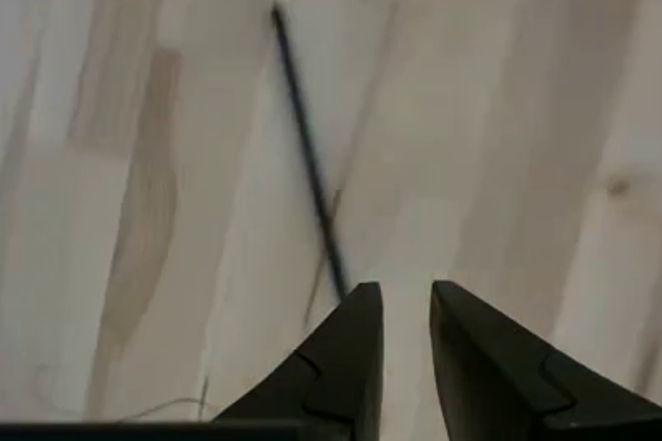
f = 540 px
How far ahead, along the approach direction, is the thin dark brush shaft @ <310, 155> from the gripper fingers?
The along-axis distance from the fingertips to the thin dark brush shaft @ <310, 155> works out to 0.118 metres.
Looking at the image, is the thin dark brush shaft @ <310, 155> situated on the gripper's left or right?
In the photo, the thin dark brush shaft @ <310, 155> is found to the left of the gripper.
